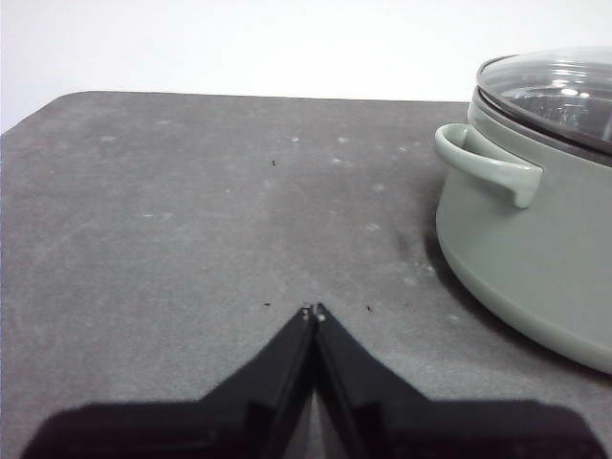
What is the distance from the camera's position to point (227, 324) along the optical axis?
291 mm

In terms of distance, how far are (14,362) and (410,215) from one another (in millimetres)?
329

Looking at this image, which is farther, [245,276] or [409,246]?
[409,246]

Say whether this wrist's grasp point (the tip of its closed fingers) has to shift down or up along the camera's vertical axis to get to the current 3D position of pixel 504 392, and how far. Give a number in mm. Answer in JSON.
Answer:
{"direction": "down", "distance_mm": 65}

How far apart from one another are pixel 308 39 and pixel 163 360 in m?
0.60

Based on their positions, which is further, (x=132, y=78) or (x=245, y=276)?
(x=132, y=78)

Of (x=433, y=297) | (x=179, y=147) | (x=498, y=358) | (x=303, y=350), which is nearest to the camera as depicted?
(x=303, y=350)

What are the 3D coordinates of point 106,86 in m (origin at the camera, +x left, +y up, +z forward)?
(0.342, 0.238, 0.724)

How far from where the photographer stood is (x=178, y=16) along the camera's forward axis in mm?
681

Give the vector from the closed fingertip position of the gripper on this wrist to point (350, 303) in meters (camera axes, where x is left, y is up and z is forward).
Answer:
(-0.026, -0.024, 0.190)

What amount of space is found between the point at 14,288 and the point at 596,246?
37.1 centimetres

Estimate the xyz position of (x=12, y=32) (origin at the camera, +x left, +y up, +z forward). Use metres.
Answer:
(0.463, 0.305, 0.667)

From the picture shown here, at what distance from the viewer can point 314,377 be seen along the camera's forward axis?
117 millimetres

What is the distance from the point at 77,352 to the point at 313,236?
7.78 inches

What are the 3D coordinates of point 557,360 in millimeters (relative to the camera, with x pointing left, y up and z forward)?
(-154, -83, 275)

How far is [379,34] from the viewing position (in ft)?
2.36

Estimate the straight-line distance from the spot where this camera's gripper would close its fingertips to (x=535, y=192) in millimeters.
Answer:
170

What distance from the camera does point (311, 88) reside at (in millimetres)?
759

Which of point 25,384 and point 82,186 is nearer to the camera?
point 25,384

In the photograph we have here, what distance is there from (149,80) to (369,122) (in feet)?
1.24

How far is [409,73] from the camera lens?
758 millimetres

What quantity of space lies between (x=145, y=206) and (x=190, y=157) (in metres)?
0.12

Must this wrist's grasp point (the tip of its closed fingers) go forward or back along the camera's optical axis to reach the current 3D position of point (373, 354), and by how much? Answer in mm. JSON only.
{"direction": "forward", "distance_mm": 152}

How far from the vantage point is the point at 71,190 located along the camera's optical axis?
438 mm

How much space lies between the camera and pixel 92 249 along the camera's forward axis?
35.6cm

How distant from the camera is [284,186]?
461mm

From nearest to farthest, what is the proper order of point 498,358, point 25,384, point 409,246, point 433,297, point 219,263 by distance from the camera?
point 25,384 → point 498,358 → point 433,297 → point 219,263 → point 409,246
